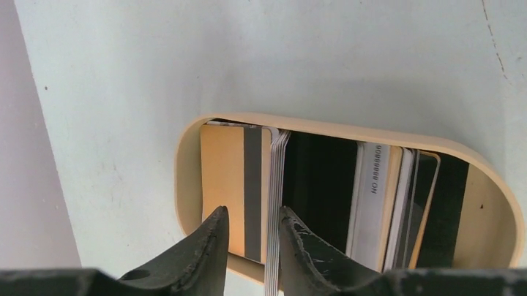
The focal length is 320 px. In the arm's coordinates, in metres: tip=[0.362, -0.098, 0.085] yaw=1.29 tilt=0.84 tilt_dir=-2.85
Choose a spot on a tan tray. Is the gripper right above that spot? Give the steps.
Tan tray: pixel (490, 233)
Going straight down, the gripper lands at: (288, 195)
Offset right in the image ~ 0.099 m
Offset up in the image ~ -0.012 m
Image right, in the arm's axes = (cos(yaw), sin(yaw)) = (cos(1.29), sin(1.29)) = (0.277, 0.961)
Image up, in the arm's axes = (-sin(yaw), cos(yaw)) = (-0.961, 0.277)
Move = offset right * image right + offset up * image up = 0.099 * (0.277, 0.961) + (-0.012) * (-0.961, 0.277) = (0.039, 0.092) m
Goal = tip + move = (0.362, -0.098) + (0.039, 0.092) = (0.401, -0.006) m
Length of the move = sqrt(0.039**2 + 0.092**2) = 0.100 m
Lined up (within 0.02 m)? 0.100 >= 0.02, so no
